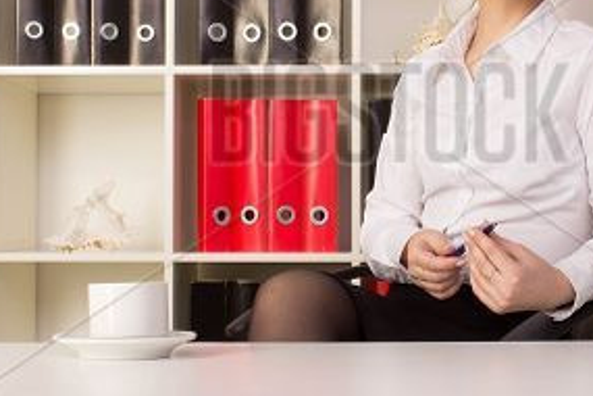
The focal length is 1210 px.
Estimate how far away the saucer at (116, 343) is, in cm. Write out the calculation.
Edge pixels: (55, 342), (195, 338)
True size: about 11.5 cm
Size in the image = sqrt((195 - 55)^2 + (342 - 338)^2) = 140 px
Depth = focal length * true size / size in the image = 1210 * 11.5 / 140 = 99.4 cm
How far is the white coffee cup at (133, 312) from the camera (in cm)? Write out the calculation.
Edge pixels: (87, 308), (168, 308)
True size: about 6.9 cm
Size in the image = 168 - 87 = 81 px
Depth = focal length * true size / size in the image = 1210 * 6.9 / 81 = 103.1 cm
